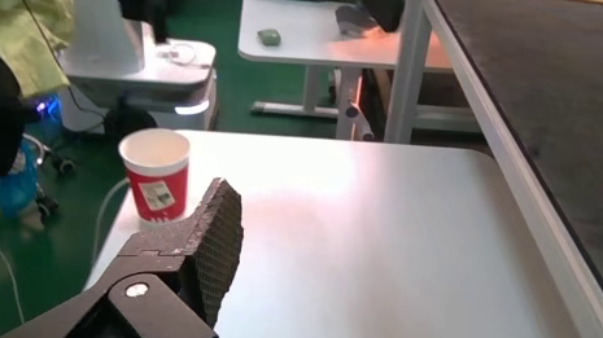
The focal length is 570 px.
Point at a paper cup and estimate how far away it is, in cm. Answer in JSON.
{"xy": [156, 175], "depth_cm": 66.0}
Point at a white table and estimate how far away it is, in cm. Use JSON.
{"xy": [374, 273], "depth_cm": 72.1}
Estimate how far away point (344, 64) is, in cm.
129.9
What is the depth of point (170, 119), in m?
2.00
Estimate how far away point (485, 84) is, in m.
0.70
